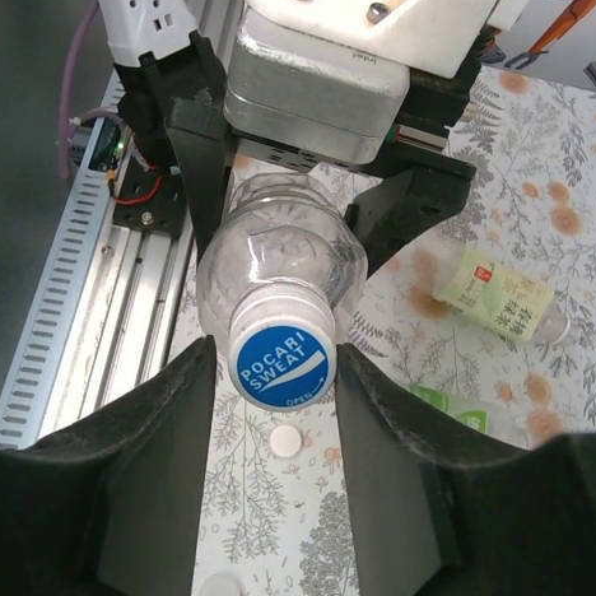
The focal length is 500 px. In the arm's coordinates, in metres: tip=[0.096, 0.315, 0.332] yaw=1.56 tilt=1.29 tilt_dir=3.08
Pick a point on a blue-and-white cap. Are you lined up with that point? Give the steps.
Blue-and-white cap: pixel (280, 347)
Where the gripper would land, going straight down: (274, 352)
Error right in the image ≈ -0.002 m
Error up in the image ≈ -0.004 m
Image right, in the arm's axes = (cos(yaw), sin(yaw)) = (cos(1.56), sin(1.56)) = (0.011, 1.000)
Image up, in the arm's axes = (-sin(yaw), cos(yaw)) = (-1.000, 0.011)
Move = error right * image right + error up * image up = -0.002 * (0.011, 1.000) + (-0.004) * (-1.000, 0.011) = (0.004, -0.002) m
New position = tip + move = (0.096, 0.315) + (0.004, -0.002) = (0.100, 0.313) m
Distance to move = sqrt(0.004^2 + (-0.002)^2) = 0.004 m
Lined up (within 0.02 m)? 0.004 < 0.02, so yes
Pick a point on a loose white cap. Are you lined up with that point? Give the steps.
Loose white cap: pixel (287, 439)
Where the gripper would land, going straight down: (274, 352)
Error right in the image ≈ 0.061 m
Error up in the image ≈ 0.015 m, ignoring height (the point only appears below the landing spot because of the viewpoint)
Image right, in the arm's axes = (cos(yaw), sin(yaw)) = (cos(1.56), sin(1.56)) = (0.011, 1.000)
Image up, in the arm's axes = (-sin(yaw), cos(yaw)) = (-1.000, 0.011)
Move = error right * image right + error up * image up = 0.061 * (0.011, 1.000) + 0.015 * (-1.000, 0.011) = (-0.014, 0.061) m
New position = tip + move = (0.096, 0.315) + (-0.014, 0.061) = (0.082, 0.376) m
Distance to move = sqrt((-0.014)^2 + 0.061^2) = 0.063 m
Lined up (within 0.02 m)? 0.063 >= 0.02, so no
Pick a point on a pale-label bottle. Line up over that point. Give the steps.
Pale-label bottle: pixel (494, 296)
Where the gripper would land, going straight down: (274, 352)
Error right in the image ≈ 0.258 m
Error up in the image ≈ 0.150 m
Image right, in the arm's axes = (cos(yaw), sin(yaw)) = (cos(1.56), sin(1.56)) = (0.011, 1.000)
Image up, in the arm's axes = (-sin(yaw), cos(yaw)) = (-1.000, 0.011)
Move = error right * image right + error up * image up = 0.258 * (0.011, 1.000) + 0.150 * (-1.000, 0.011) = (-0.147, 0.260) m
New position = tip + move = (0.096, 0.315) + (-0.147, 0.260) = (-0.051, 0.575) m
Distance to move = sqrt((-0.147)^2 + 0.260^2) = 0.299 m
Already lined up (within 0.02 m)? 0.299 >= 0.02, so no
